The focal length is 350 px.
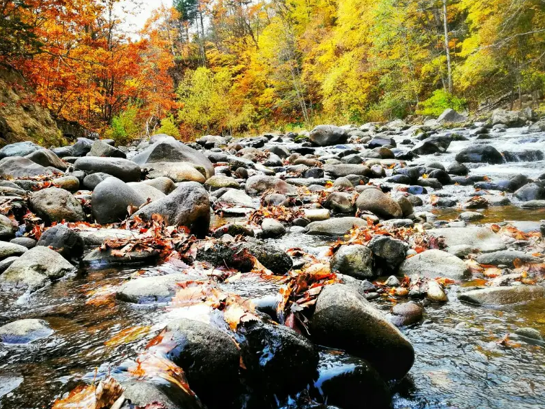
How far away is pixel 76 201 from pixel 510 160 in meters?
11.2

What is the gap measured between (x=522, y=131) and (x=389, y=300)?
14.0 meters

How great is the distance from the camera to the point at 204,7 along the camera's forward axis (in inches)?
1628

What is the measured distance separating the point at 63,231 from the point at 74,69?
395 inches

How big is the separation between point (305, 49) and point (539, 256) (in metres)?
31.8

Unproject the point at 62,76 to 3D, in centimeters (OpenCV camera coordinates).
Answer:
(-758, -460, 1235)

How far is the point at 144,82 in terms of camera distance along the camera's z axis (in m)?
20.9

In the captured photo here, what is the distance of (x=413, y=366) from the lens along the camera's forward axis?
2.15 m

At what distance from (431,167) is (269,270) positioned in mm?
7901

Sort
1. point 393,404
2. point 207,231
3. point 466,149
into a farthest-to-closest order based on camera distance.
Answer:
point 466,149
point 207,231
point 393,404

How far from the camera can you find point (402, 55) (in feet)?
80.6

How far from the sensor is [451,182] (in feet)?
28.6

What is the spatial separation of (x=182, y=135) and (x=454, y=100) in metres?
20.1

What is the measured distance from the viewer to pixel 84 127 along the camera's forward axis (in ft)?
52.6

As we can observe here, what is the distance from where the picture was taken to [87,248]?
3.92 meters

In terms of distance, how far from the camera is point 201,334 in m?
1.75

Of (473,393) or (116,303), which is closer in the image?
(473,393)

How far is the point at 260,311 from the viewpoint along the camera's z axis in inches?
90.9

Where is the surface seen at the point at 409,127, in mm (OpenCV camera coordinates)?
(8310, -4654, 21353)

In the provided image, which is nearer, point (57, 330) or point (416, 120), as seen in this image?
point (57, 330)

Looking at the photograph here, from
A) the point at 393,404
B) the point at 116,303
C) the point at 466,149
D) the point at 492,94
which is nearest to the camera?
the point at 393,404

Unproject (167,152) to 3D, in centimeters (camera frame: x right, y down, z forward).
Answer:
(-266, -131, 873)

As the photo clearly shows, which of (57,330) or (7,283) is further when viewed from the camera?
(7,283)
